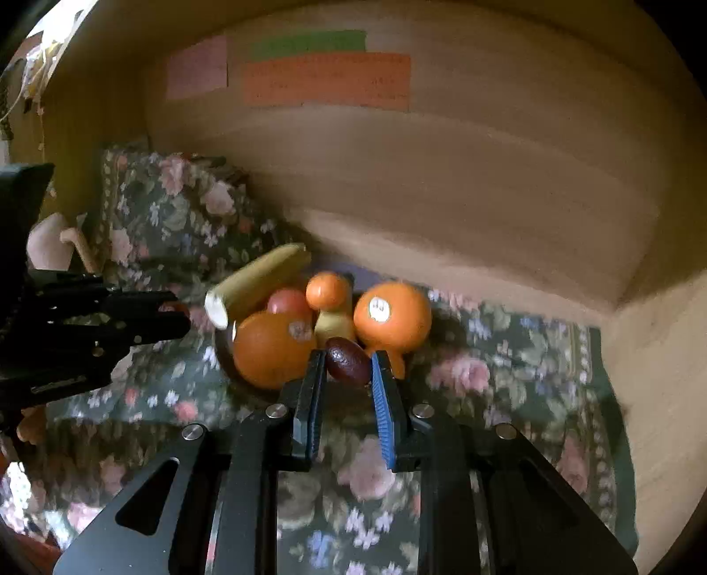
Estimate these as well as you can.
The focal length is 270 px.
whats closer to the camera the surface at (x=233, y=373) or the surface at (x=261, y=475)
The surface at (x=261, y=475)

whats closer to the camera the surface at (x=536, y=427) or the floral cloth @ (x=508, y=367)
The surface at (x=536, y=427)

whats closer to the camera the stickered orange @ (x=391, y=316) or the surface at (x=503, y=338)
The stickered orange @ (x=391, y=316)

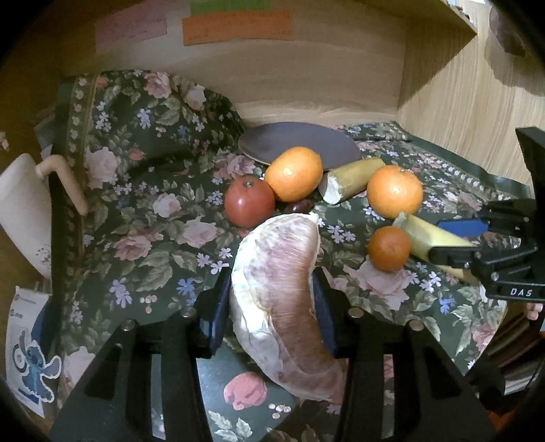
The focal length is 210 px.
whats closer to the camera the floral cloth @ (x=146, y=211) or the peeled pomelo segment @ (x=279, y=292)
The peeled pomelo segment

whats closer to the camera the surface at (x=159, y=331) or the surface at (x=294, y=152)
The surface at (x=159, y=331)

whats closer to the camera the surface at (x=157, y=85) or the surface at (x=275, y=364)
The surface at (x=275, y=364)

